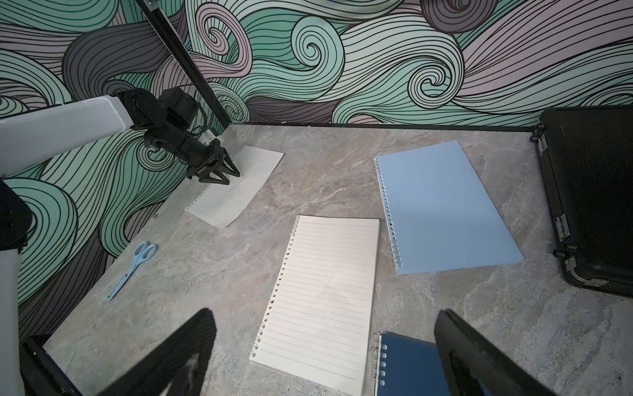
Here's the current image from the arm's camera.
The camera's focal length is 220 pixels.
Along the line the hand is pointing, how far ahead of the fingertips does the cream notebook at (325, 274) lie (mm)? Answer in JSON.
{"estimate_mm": 238}
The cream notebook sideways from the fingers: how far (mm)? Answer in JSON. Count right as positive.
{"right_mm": 6}
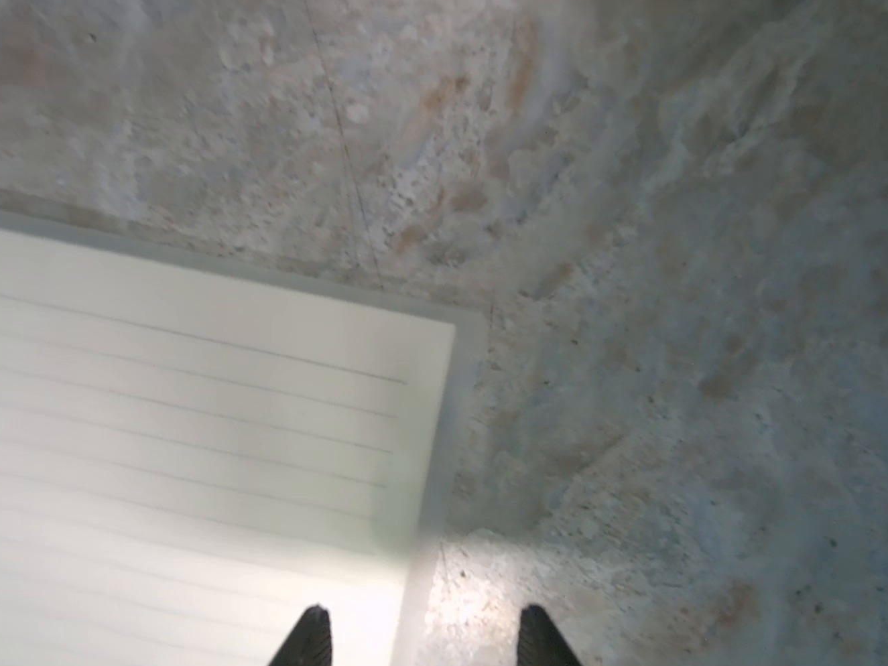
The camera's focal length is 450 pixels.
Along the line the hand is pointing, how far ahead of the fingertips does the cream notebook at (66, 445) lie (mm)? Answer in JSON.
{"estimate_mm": 38}
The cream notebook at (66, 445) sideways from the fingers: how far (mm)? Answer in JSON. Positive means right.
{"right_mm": -98}
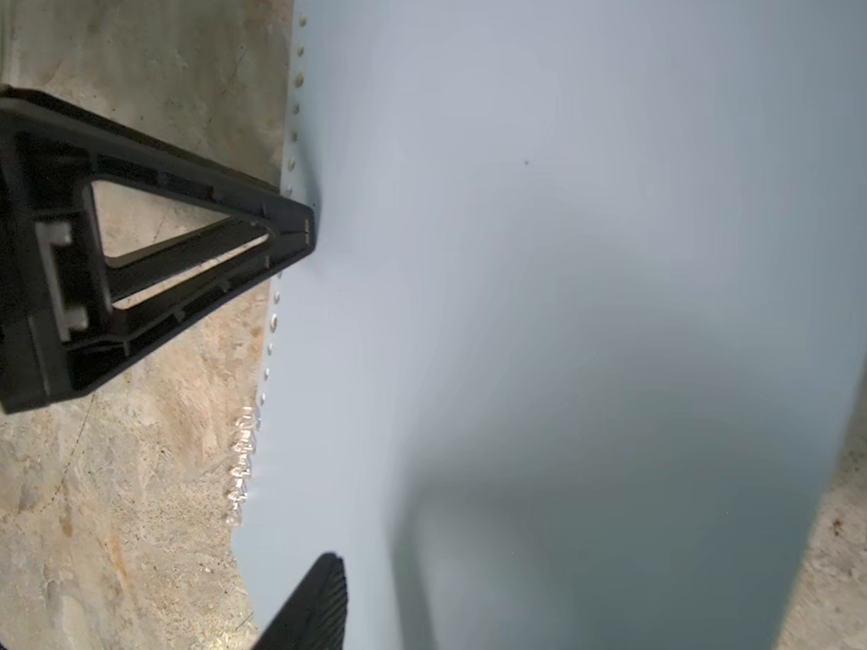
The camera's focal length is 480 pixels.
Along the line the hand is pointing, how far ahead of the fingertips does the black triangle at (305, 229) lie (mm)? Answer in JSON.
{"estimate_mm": 103}
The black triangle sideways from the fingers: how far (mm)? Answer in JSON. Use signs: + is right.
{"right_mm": -53}
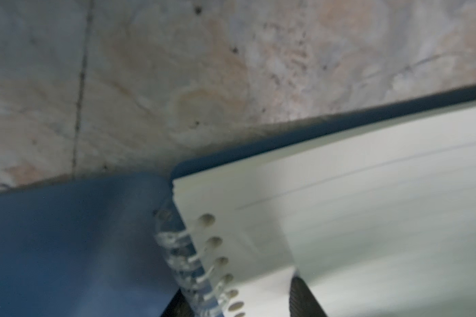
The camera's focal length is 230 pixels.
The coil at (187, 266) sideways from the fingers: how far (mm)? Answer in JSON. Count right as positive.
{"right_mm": -17}
